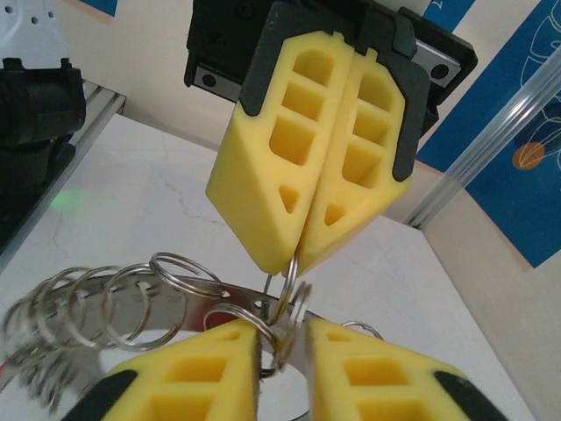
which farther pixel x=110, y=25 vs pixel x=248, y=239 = pixel x=110, y=25
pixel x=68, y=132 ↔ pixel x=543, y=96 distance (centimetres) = 82
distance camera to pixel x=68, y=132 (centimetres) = 34
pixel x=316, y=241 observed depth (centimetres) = 8
